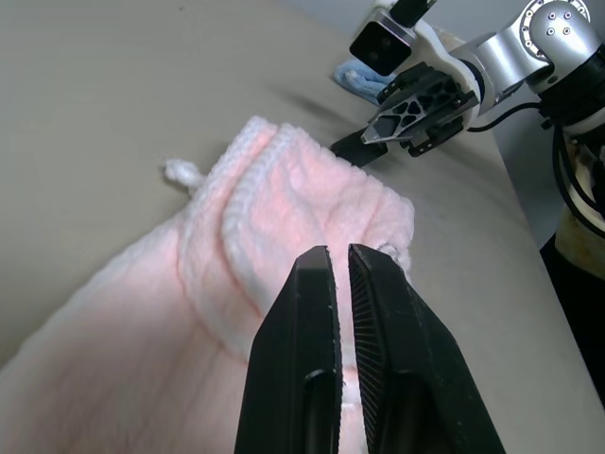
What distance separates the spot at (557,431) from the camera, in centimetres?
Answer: 18.7cm, roughly.
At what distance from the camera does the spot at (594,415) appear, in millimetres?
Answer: Close to 205mm.
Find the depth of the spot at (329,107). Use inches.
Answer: It's 15.1in away.
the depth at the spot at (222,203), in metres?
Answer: I'd estimate 0.176m.
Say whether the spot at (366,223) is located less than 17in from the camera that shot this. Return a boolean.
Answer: True
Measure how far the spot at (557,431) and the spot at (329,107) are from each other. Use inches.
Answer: Just about 12.5in.
